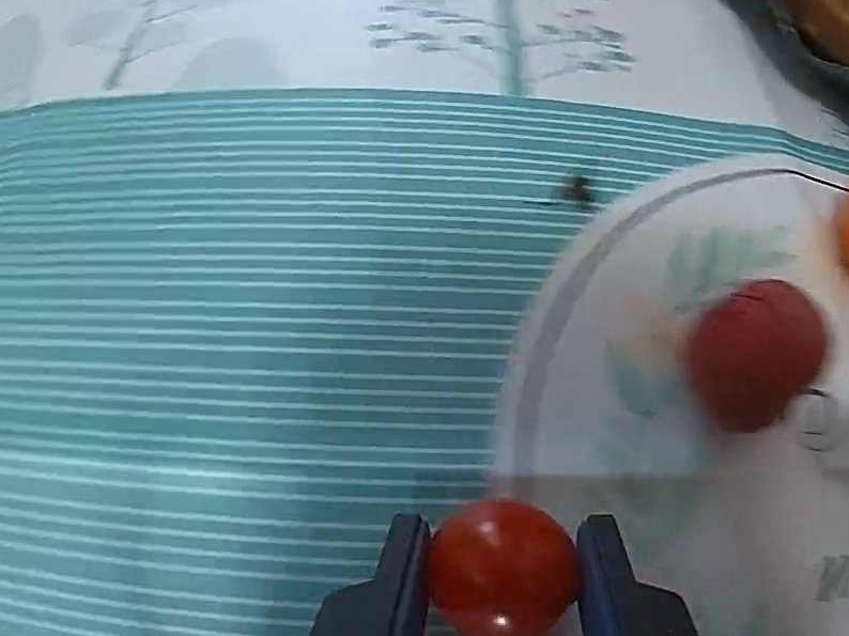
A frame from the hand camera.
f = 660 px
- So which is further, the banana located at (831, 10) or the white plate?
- The banana is farther.
